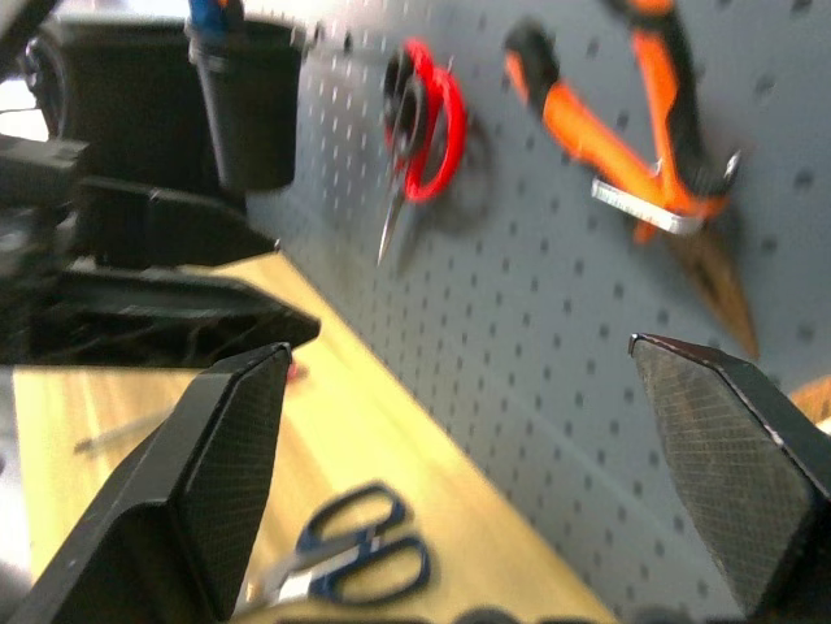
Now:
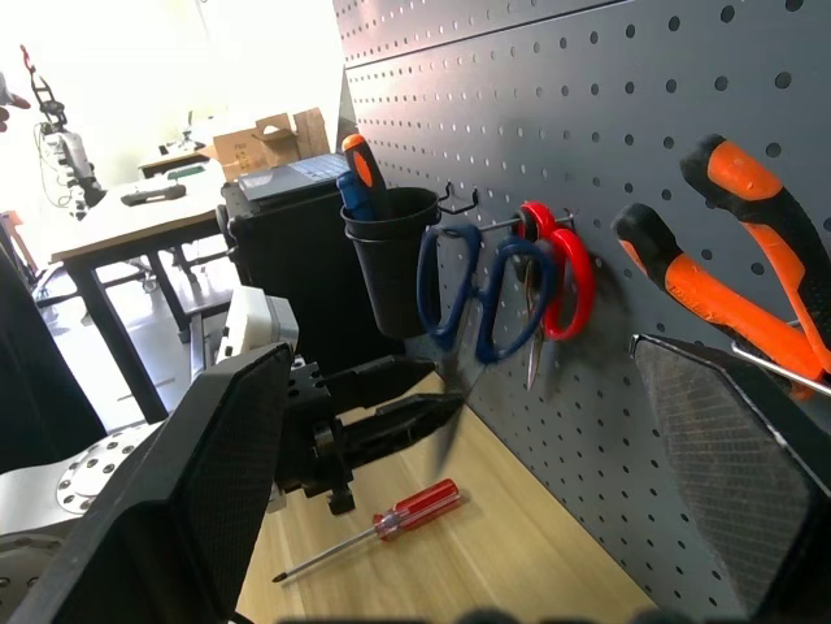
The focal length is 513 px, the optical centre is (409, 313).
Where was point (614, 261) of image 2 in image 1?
[487, 116]
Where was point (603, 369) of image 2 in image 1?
[458, 238]
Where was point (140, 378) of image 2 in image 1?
out of view
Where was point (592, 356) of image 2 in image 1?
[450, 224]
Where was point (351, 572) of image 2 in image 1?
hidden
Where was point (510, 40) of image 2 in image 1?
out of view
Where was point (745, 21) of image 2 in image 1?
out of view
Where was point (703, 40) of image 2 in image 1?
out of view
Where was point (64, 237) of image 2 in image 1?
out of view
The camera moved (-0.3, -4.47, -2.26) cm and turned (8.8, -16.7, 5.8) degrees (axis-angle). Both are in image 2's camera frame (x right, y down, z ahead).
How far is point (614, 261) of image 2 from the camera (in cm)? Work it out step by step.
In image 1: (487, 116)
Lens distortion: small
Corrected for the turn = (487, 116) rotated by (-8.8, 16.7, -5.8) degrees = (626, 175)
Parallax in y = 175 - 261 = -86 px
Pixels from centre = 175 - 313 = -138 px
Depth = (focal length × move down - pixels from centre × move ahead) / parallax = (513 × (-4.47) - (-138) × (-2.26)) / (-86) = (-2293.11 - 311.88) / (-86) = -2604.99 / (-86) = 30.3 cm
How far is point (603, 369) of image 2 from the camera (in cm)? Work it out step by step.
In image 1: (458, 238)
Lens distortion: small
Corrected for the turn = (458, 238) rotated by (-8.8, 16.7, -5.8) degrees = (612, 302)
Parallax in y = 302 - 369 = -67 px
Pixels from centre = 302 - 313 = -11 px
Depth = (focal length × move down - pixels from centre × move ahead) / parallax = (513 × (-4.47) - (-11) × (-2.26)) / (-67) = (-2293.11 - 24.86) / (-67) = -2317.97 / (-67) = 34.6 cm
